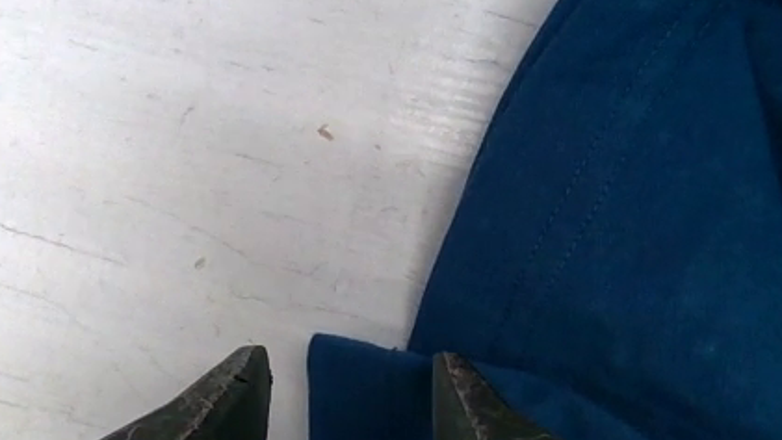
[request] whats the distance gripper tips -> the blue cloth seen at (708, 268)
(1) 16 centimeters
(2) 8 centimeters
[reply] (2) 8 centimeters
